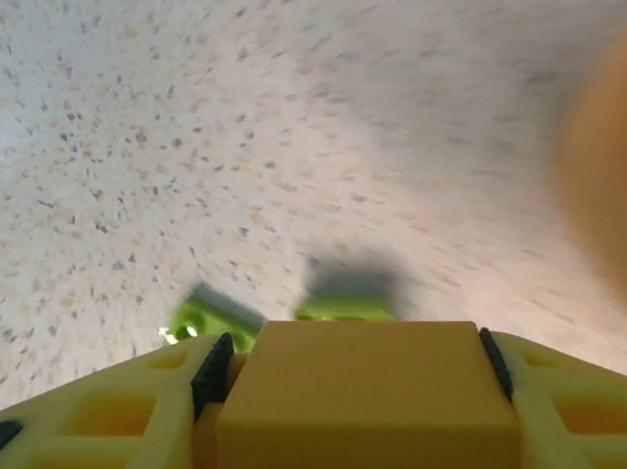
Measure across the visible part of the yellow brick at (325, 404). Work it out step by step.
Actual span ≈ 3.8 cm
Opposite edges: (226, 404), (510, 404)
Span in the image = 510 − 226 = 284 px
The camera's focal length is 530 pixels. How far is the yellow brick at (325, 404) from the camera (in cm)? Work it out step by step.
Distance = focal length × actual span ÷ span in the image = 530 × 3.8 ÷ 284 = 7.1 cm
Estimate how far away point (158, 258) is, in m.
0.197
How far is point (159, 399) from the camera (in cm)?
6.8
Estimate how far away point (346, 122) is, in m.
0.191
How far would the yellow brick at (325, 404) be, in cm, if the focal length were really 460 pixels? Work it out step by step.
Distance = focal length × actual span ÷ span in the image = 460 × 3.8 ÷ 284 = 6.2 cm
